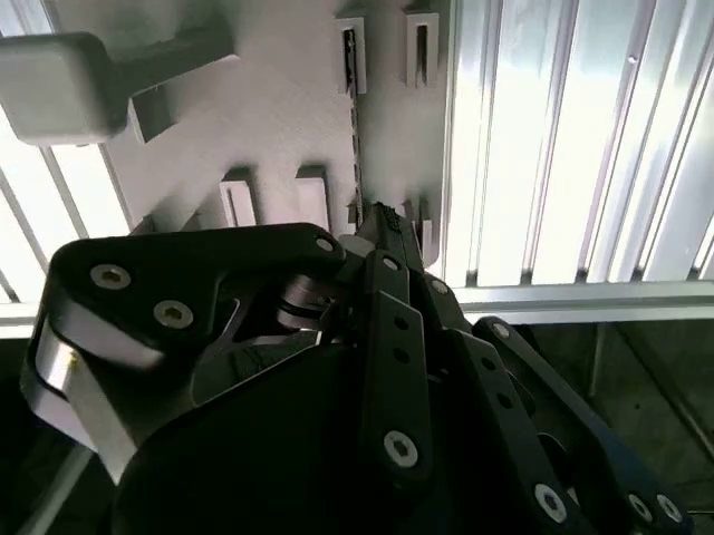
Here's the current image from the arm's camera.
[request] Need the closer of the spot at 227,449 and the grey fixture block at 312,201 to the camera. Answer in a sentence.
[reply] That would be the spot at 227,449.
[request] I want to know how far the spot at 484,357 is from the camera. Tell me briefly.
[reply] Roughly 9.8 centimetres.
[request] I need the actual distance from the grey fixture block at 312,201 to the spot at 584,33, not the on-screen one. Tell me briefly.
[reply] About 17.8 centimetres, straight-line.
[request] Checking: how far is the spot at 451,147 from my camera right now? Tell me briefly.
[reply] Estimated at 27.2 centimetres.
